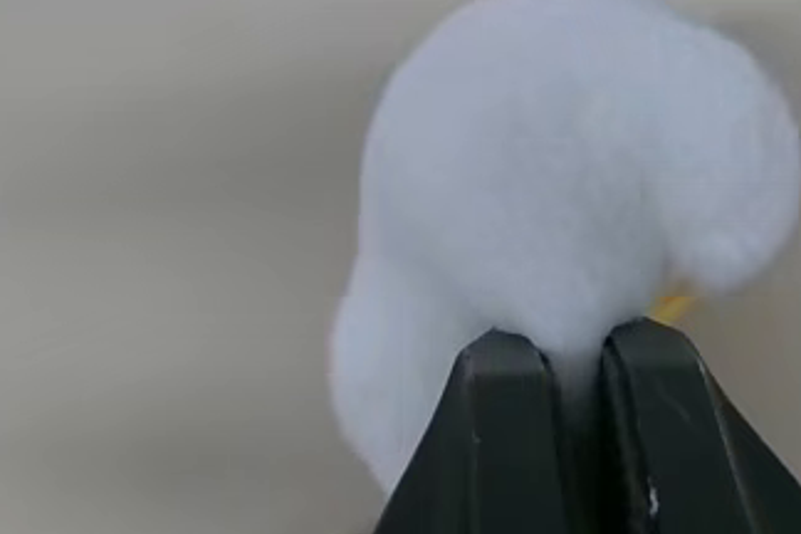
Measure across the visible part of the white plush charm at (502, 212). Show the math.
Real size ~ 5.2 cm
Edges: (333, 326), (745, 51)
Size in the image = sqrt((745 - 333)**2 + (326 - 51)**2) = 495 px
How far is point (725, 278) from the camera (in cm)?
9.4
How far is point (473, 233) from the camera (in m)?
0.089
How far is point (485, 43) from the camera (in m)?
0.095
